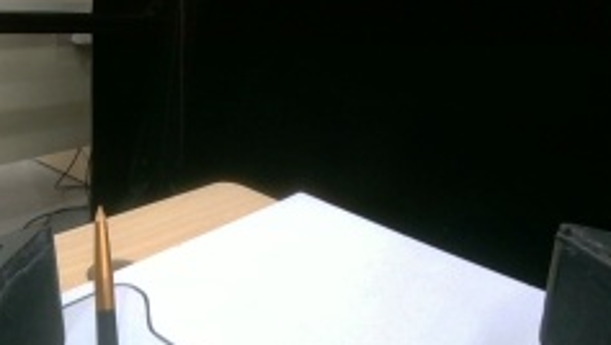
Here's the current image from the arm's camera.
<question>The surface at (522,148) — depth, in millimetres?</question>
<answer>Its depth is about 1154 millimetres.</answer>
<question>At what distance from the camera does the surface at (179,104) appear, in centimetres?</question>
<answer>Looks like 149.8 centimetres.</answer>
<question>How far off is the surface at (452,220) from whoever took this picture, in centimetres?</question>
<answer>Maybe 126.1 centimetres.</answer>
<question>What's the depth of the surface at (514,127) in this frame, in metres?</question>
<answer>Looks like 1.154 metres.</answer>
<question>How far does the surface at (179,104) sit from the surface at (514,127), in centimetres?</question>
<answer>The distance is about 83.0 centimetres.</answer>
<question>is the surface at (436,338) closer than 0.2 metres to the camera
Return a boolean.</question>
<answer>False</answer>
